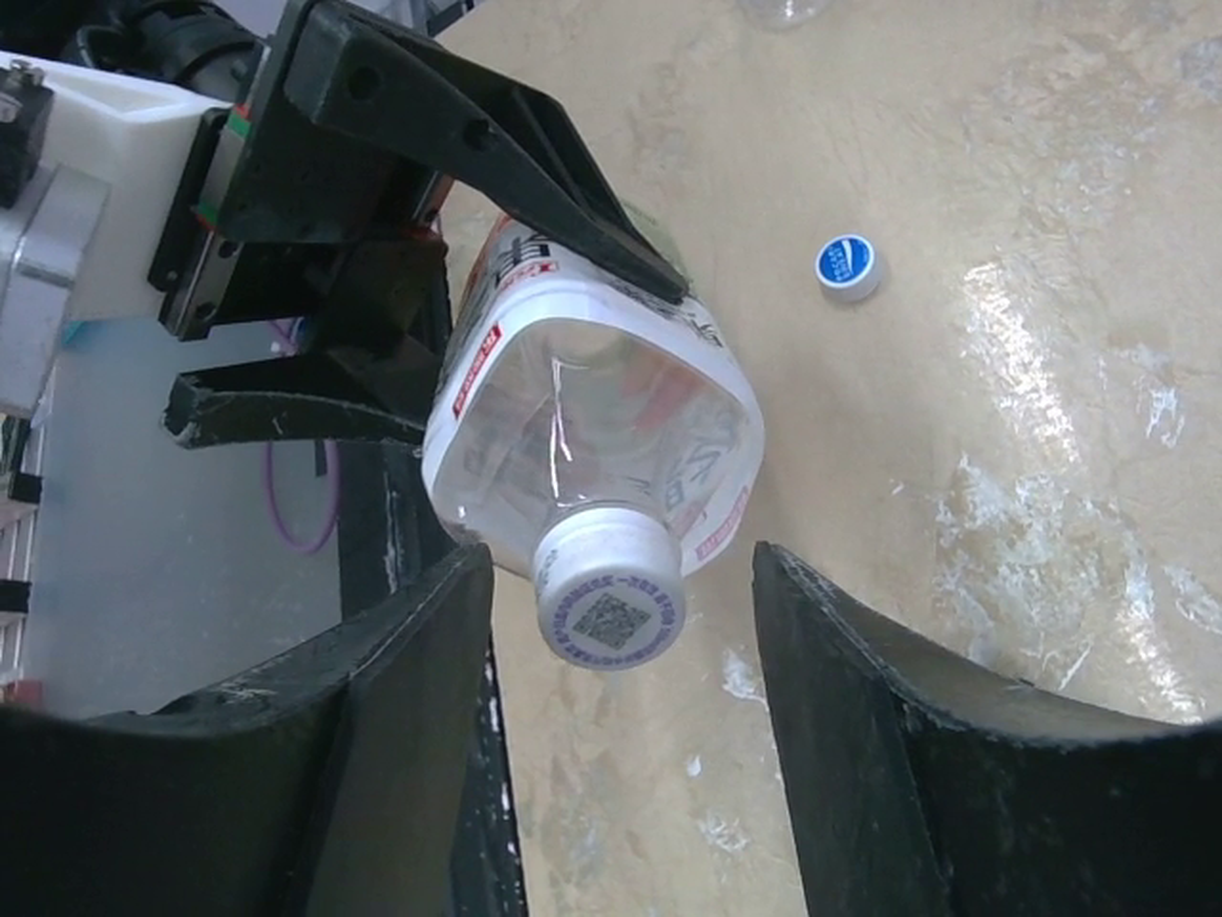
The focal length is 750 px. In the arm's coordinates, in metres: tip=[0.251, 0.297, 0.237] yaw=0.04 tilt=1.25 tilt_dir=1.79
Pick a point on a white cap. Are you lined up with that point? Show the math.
White cap: at (608, 564)
Where the gripper would land if lowered straight down: (619, 560)
Gap right in the picture ≈ 0.003 m
Gap up in the picture ≈ -0.003 m
Picture right, in the arm's axes = (cos(yaw), sin(yaw)) = (cos(0.04), sin(0.04)) = (0.999, 0.040)
Picture up, in the arm's axes = (-sin(yaw), cos(yaw)) = (-0.040, 0.999)
Move = gap right · picture right + gap up · picture up = 0.003 · (0.999, 0.040) + (-0.003) · (-0.040, 0.999) = (0.003, -0.003) m
Goal = tip + move = (0.251, 0.297) + (0.003, -0.003) = (0.254, 0.294) m
Distance to move = √(0.003² + (-0.003)²) = 0.004 m
Lined up (within 0.02 m)? 0.004 < 0.02, so yes
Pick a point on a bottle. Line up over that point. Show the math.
Bottle: at (596, 430)
Where the gripper would land if lowered straight down: (619, 560)
Gap right in the picture ≈ -0.009 m
Gap up in the picture ≈ 0.031 m
Picture right, in the arm's axes = (cos(yaw), sin(yaw)) = (cos(0.04), sin(0.04)) = (0.999, 0.040)
Picture up, in the arm's axes = (-sin(yaw), cos(yaw)) = (-0.040, 0.999)
Move = gap right · picture right + gap up · picture up = -0.009 · (0.999, 0.040) + 0.031 · (-0.040, 0.999) = (-0.010, 0.031) m
Goal = tip + move = (0.251, 0.297) + (-0.010, 0.031) = (0.241, 0.328) m
Distance to move = √((-0.010)² + 0.031²) = 0.033 m
Lined up to begin with (within 0.02 m)? 0.033 ≥ 0.02, so no
